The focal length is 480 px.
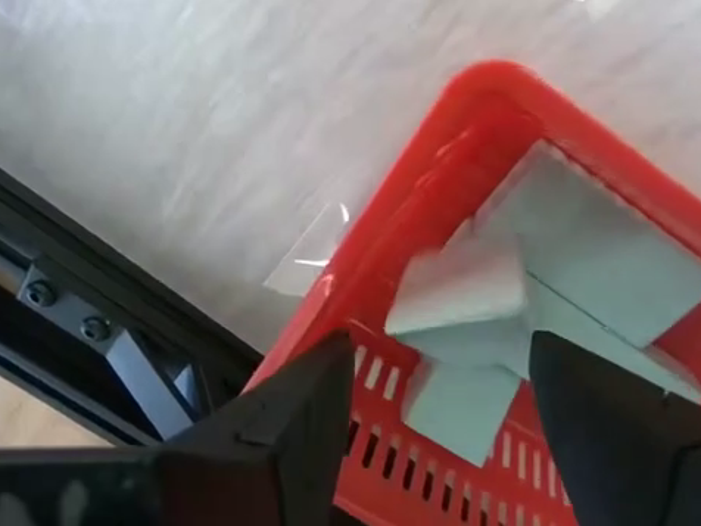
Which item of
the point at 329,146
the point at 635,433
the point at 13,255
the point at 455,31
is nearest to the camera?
the point at 635,433

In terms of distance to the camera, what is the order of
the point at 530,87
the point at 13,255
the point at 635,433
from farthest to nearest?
the point at 13,255
the point at 530,87
the point at 635,433

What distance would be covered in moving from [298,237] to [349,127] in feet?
0.153

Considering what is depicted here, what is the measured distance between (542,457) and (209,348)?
144 mm

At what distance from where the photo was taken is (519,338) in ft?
0.456

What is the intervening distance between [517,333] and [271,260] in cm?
9.6

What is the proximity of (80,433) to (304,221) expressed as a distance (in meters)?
0.180

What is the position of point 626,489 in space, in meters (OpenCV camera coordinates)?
(0.040, 0.033, 0.065)

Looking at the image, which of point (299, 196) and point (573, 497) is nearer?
point (573, 497)

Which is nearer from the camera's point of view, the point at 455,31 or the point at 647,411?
the point at 647,411

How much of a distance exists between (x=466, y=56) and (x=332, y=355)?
0.322ft

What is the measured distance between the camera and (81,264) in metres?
0.180

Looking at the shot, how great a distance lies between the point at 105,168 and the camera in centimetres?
17.7

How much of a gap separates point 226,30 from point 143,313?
106 mm

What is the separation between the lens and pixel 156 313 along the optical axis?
190mm

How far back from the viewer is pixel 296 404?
0.230 feet

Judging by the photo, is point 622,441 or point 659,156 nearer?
point 622,441

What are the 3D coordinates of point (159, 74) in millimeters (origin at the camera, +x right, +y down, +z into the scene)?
(-59, -59, 156)

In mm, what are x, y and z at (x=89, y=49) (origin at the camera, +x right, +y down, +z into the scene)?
(-80, -66, 156)

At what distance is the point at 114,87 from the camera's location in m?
0.161

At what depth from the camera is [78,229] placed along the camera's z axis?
18.6 cm

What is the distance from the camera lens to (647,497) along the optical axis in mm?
60

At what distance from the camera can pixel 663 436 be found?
0.188 ft
